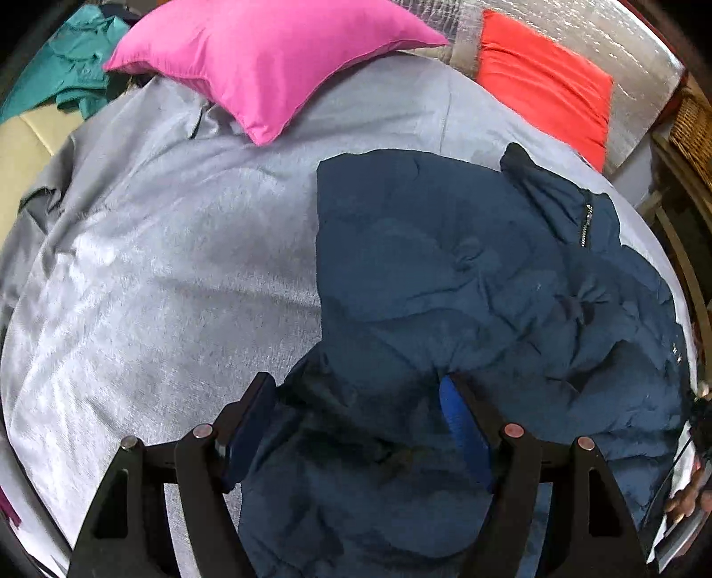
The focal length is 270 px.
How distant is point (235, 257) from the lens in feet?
0.61

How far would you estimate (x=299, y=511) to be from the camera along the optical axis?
0.10 m

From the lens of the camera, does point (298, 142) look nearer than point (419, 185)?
No

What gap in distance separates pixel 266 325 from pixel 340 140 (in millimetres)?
208

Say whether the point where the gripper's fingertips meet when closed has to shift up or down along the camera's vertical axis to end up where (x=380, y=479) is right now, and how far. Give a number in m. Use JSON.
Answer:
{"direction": "down", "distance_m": 0.049}

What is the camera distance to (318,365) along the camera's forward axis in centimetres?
13.2

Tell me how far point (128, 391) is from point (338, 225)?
0.602ft

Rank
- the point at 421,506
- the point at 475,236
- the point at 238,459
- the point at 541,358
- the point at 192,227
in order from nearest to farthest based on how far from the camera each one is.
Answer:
the point at 238,459 < the point at 421,506 < the point at 541,358 < the point at 475,236 < the point at 192,227

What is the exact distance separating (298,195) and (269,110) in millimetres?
94

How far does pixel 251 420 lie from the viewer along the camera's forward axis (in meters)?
0.08

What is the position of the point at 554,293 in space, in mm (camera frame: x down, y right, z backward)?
(-8, 130, -143)

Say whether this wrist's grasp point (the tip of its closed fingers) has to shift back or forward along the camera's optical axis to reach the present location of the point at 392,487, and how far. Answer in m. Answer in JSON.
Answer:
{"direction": "back", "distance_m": 0.021}

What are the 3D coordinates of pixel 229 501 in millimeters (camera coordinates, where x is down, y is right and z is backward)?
(109, -70, -111)

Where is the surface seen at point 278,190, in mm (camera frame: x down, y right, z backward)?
(-102, -68, -219)

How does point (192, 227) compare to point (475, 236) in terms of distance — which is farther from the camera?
point (192, 227)

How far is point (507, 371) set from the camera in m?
0.13

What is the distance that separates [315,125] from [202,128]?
157 millimetres

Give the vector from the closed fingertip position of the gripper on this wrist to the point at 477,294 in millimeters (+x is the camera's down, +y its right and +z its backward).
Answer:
(-41, 66, -6)

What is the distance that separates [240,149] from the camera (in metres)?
0.25

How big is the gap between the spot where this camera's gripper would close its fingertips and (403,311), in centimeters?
4.0

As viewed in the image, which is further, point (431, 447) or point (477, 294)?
point (477, 294)

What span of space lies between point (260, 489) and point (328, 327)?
92mm

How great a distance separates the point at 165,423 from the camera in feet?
0.42

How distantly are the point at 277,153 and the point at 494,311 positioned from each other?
24.1cm

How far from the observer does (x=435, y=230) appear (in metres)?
0.16

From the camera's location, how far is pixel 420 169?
0.631 feet

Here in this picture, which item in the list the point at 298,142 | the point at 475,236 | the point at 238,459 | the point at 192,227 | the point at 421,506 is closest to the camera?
the point at 238,459
